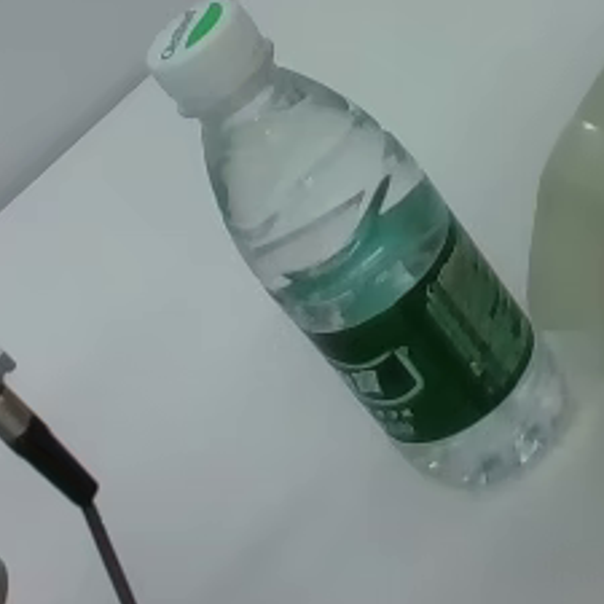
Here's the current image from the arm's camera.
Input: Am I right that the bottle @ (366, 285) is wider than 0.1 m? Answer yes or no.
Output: No
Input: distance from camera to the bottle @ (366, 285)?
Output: 47.5 cm
